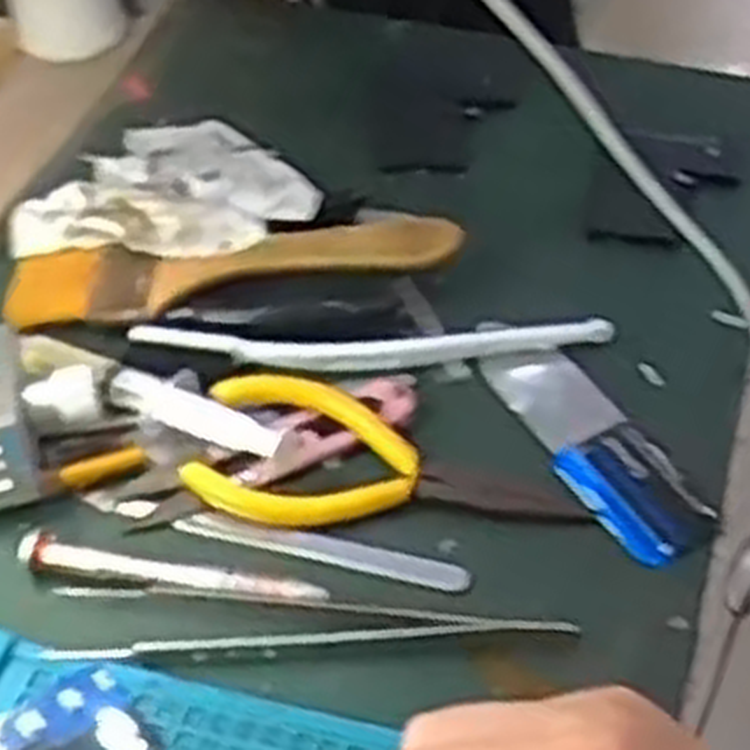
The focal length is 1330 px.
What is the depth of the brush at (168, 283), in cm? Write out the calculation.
Opposite edges: (6, 297), (463, 242)
True size across the view ≈ 17.3 cm
Size in the image = √((463 − 6)² + (297 − 242)²) = 460 px
Depth = focal length × true size ÷ size in the image = 1330 × 17.3 ÷ 460 = 50.0 cm
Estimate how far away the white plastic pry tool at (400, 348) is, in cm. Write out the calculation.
Opposite edges: (134, 342), (615, 333)
True size across the view ≈ 17.3 cm
Size in the image = √((615 − 134)² + (342 − 333)²) = 481 px
Depth = focal length × true size ÷ size in the image = 1330 × 17.3 ÷ 481 = 47.8 cm
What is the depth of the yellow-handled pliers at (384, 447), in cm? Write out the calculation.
Opposite edges: (180, 468), (588, 519)
True size across the view ≈ 13.5 cm
Size in the image = √((588 − 180)² + (519 − 468)²) = 411 px
Depth = focal length × true size ÷ size in the image = 1330 × 13.5 ÷ 411 = 43.7 cm
